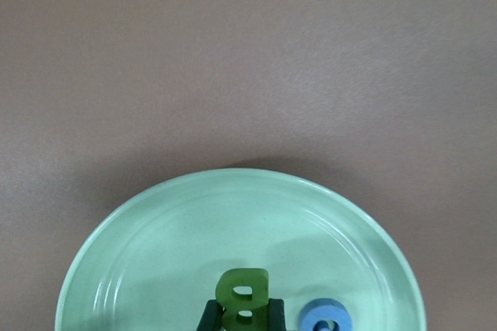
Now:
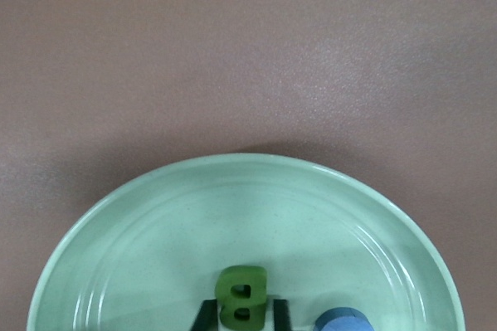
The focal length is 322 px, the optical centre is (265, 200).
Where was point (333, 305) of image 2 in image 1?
[315, 296]
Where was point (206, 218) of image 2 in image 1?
[205, 222]
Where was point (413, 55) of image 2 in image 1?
[377, 84]
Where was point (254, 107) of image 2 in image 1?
[244, 128]
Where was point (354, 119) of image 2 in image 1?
[329, 137]
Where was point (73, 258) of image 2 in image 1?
[94, 256]
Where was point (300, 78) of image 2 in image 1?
[283, 104]
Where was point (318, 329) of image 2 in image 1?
[302, 317]
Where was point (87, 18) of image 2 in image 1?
[105, 57]
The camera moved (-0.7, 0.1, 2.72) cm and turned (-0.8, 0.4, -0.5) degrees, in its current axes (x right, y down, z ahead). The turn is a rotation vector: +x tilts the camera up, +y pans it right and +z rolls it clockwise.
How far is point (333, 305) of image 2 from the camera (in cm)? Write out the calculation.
Match in image 1: (315, 296)
Lens distortion: small
Corrected for the turn = (315, 296) rotated by (0.8, -0.4, 0.5) degrees = (312, 291)
Shift in x = 312 − 333 = -21 px
Pixels from centre = 312 − 265 = 47 px
Depth = (focal length × move right − pixels from centre × move ahead) / shift = (322 × (-0.7) − 47 × 2.72) / (-21) = (-225.4 − 127.84) / (-21) = -353.24 / (-21) = 16.8 cm
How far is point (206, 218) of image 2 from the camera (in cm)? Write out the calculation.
Match in image 1: (205, 222)
Lens distortion: small
Corrected for the turn = (205, 222) rotated by (0.8, -0.4, 0.5) degrees = (203, 217)
Shift in x = 203 − 206 = -3 px, too small to triangulate
Depth by eye ≈ 15.2 cm
